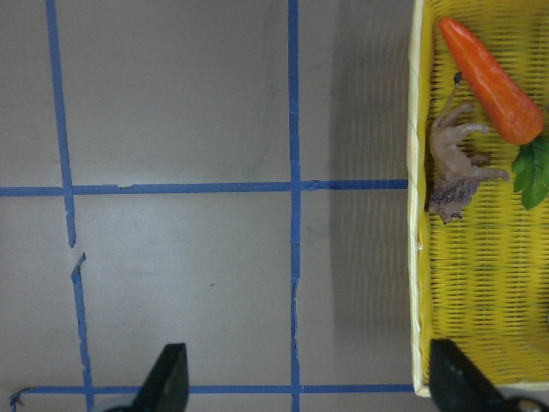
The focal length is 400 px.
1. At what distance from the camera does the point at (314, 148) appear? Tell me briefly.
That's 16.3 in.
2. How far do you reckon the point at (196, 197) is from the point at (174, 342)? Tell me briefly.
Roughly 7.0 in in a straight line.
3. How far would I have to move to get from the point at (314, 148) to the point at (449, 204) in a straight line? Tell me briefly.
My estimate is 5.6 in.
4. Estimate depth: the point at (199, 16). Tell me briefly.
I'd say 15.5 in.
5. Could you work out the distance between the point at (199, 16) and the point at (292, 88)? Tell me briefly.
My estimate is 4.6 in.
